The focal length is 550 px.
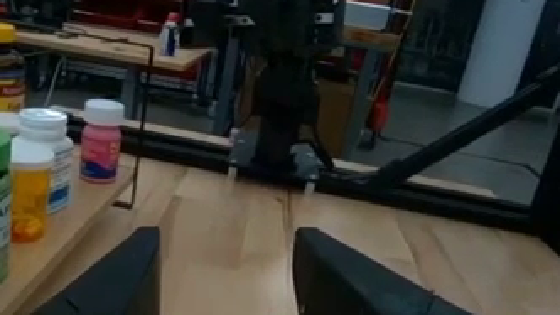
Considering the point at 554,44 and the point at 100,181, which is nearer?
the point at 100,181

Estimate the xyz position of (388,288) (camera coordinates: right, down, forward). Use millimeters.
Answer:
(15, 19, 82)

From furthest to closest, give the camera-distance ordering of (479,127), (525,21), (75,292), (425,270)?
(525,21) → (479,127) → (425,270) → (75,292)

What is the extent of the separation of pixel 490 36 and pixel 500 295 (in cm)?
497.8

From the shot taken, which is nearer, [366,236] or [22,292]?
[22,292]

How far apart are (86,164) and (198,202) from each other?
0.510 feet

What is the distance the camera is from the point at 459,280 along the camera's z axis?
597mm

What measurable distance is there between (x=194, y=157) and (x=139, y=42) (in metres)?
1.840

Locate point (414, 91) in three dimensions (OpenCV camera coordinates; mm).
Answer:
(1255, -631, 5553)

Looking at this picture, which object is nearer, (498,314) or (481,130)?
(498,314)

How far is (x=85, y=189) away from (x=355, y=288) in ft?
1.521

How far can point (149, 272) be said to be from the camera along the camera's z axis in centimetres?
8.4

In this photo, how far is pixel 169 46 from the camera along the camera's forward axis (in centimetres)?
236.5

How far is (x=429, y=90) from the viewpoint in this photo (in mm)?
5491

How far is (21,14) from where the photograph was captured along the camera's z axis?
261.9 centimetres

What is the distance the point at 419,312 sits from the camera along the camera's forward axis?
0.074m

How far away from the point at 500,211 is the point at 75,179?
0.564 m

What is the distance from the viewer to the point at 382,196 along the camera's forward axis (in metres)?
0.769

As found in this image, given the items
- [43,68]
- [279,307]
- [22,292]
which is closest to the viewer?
[22,292]

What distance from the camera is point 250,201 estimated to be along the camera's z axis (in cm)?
68.4

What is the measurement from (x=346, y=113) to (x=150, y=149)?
6.347ft

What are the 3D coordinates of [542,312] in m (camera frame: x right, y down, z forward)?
(0.247, 0.149, 0.568)

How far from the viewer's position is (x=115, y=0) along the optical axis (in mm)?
3666
